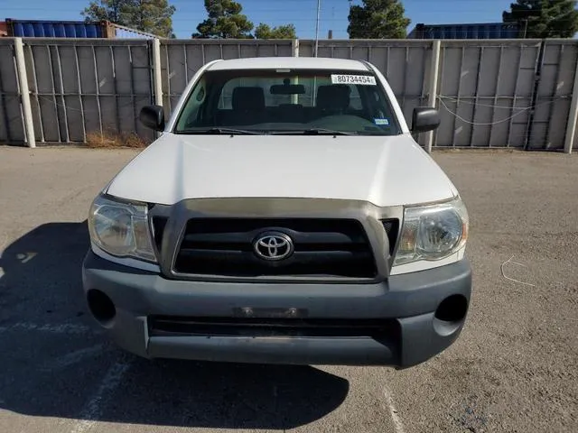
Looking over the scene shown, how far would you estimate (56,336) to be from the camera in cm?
323

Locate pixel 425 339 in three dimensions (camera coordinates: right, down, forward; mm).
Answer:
(616, 555, 2191)

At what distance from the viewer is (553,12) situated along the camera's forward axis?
3762cm

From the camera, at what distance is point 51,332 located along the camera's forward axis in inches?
129

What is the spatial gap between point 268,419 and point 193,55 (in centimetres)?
1026

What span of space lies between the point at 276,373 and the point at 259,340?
0.79 m

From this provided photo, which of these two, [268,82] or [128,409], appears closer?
[128,409]

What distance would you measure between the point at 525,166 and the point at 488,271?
21.1ft

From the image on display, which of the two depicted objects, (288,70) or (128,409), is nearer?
(128,409)

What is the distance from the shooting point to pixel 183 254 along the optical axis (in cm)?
221

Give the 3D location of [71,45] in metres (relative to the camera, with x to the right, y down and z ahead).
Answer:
(-5.04, -3.97, 11.30)

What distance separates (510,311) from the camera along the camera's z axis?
3623 millimetres

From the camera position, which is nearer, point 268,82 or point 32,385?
point 32,385

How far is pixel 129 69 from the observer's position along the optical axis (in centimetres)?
1138

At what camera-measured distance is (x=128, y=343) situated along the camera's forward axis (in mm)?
2248

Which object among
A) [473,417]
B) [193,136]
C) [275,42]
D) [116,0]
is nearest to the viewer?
[473,417]

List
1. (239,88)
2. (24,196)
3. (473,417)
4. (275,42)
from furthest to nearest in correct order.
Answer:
1. (275,42)
2. (24,196)
3. (239,88)
4. (473,417)

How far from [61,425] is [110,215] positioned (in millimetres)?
1082

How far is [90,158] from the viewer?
34.4ft

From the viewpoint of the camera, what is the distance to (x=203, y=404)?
259 cm

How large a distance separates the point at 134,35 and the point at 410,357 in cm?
1989

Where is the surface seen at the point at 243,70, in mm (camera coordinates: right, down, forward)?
(-376, -1204, 4016)

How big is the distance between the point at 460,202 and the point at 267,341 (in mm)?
1179
